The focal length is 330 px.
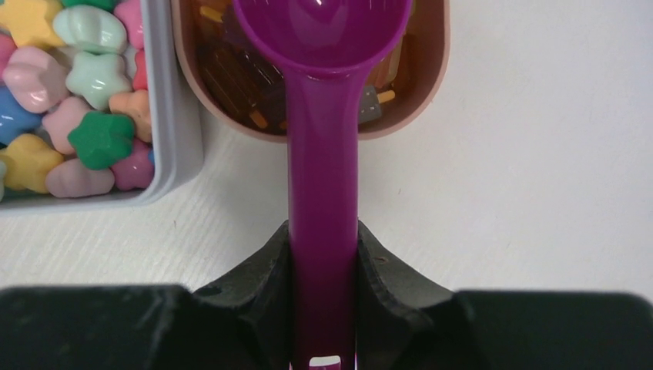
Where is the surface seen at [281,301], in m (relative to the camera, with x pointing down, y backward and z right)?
(0.030, -0.088, -0.012)

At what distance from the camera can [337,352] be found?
108 mm

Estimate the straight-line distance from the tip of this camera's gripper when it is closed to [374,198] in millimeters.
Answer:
44

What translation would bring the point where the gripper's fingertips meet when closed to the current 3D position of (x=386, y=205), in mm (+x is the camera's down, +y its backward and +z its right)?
(-8, -34, 34)

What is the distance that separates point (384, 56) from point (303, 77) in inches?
1.08

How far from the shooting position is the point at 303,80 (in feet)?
0.344

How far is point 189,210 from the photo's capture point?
6.45 inches

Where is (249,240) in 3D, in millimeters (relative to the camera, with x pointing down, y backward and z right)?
(27, -172, -40)

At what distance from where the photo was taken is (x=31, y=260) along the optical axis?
0.502 feet

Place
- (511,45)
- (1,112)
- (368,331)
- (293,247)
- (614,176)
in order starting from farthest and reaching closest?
1. (614,176)
2. (511,45)
3. (1,112)
4. (293,247)
5. (368,331)

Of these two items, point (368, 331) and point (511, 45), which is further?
point (511, 45)

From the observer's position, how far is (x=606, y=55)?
196 millimetres

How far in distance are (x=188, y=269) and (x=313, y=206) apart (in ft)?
0.314

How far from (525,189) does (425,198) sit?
65mm

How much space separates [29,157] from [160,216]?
0.055 meters

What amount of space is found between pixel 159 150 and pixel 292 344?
0.245ft

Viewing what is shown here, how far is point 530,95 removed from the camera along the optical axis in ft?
0.625

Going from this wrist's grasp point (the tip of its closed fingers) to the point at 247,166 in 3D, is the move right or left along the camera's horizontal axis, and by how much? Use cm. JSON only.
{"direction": "left", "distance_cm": 3.9}

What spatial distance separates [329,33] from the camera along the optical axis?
0.112 metres

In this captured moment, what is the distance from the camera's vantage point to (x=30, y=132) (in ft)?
0.447

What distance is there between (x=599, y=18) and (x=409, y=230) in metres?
0.166

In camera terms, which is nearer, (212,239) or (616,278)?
(212,239)

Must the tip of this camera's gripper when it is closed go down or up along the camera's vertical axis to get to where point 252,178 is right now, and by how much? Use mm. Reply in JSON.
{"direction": "up", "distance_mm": 23}

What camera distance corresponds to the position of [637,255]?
0.222 m

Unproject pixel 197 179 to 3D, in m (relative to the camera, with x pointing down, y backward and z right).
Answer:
(-0.004, -0.163, -0.064)

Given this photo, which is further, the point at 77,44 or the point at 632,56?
the point at 632,56

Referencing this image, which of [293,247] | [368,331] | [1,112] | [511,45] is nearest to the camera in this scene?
[368,331]
